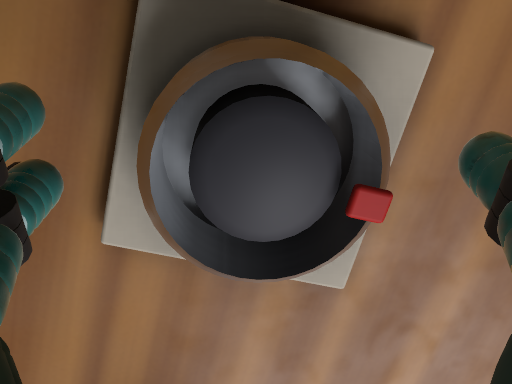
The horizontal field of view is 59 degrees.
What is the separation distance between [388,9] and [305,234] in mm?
95

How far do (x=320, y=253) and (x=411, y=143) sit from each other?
0.07 meters

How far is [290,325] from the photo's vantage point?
0.743ft

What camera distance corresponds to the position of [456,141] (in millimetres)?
198

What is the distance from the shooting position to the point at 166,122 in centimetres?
17.1

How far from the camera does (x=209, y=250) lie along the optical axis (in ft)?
0.55

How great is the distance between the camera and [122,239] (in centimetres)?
18.7

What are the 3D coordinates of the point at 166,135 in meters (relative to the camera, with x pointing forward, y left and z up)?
(0.173, 0.035, 0.022)

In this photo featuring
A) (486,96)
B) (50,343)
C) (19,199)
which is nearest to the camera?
(19,199)

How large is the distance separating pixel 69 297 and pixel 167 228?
91mm

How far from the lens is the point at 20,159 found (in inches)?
7.34

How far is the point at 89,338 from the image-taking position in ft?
0.72

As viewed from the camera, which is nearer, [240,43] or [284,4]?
[240,43]

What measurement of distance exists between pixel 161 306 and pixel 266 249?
69mm

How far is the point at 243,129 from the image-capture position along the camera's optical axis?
0.14 m

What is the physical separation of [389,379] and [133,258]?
15.2 centimetres

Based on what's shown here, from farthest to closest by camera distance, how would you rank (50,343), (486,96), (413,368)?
(413,368) > (50,343) > (486,96)

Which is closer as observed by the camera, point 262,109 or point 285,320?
point 262,109

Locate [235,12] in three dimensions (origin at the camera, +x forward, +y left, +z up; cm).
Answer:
(15.9, 0.7, 6.4)

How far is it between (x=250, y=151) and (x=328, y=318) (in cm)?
11.9

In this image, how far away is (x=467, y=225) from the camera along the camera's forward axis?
0.700 feet

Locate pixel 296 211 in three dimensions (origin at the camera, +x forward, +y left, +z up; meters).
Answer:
(0.154, -0.014, -0.007)

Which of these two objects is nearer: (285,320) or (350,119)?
(350,119)
